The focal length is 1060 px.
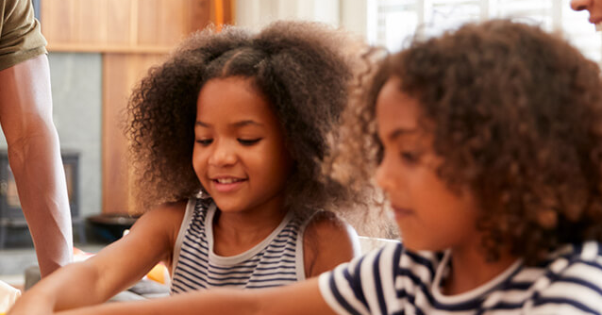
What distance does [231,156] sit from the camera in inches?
56.3

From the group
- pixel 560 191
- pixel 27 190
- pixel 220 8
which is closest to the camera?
pixel 560 191

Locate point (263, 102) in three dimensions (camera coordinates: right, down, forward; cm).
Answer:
(-5, -8, 146)

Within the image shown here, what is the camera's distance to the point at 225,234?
5.09 ft

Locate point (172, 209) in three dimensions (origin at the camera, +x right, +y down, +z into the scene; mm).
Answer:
(-196, 80, 1605)

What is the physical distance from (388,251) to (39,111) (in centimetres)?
112

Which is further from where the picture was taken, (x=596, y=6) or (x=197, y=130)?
(x=197, y=130)

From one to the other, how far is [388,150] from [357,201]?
0.57 metres

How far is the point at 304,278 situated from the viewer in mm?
1464

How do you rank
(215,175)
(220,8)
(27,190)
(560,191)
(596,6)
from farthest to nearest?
(220,8) > (27,190) > (215,175) > (596,6) > (560,191)

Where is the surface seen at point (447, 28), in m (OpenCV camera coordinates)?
(0.14, -0.12, 1.00)

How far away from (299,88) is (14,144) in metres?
0.77

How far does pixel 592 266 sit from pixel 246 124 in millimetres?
635

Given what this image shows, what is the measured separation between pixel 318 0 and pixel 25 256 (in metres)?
2.80

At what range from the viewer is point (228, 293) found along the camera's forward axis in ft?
3.45

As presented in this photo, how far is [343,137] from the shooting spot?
1.10m

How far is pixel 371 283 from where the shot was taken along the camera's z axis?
3.45 feet

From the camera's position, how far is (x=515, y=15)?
1006 mm

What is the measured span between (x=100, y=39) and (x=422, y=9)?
2495 mm

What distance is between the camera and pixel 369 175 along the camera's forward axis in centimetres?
111

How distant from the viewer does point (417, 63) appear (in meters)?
0.95

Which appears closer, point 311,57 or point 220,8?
point 311,57
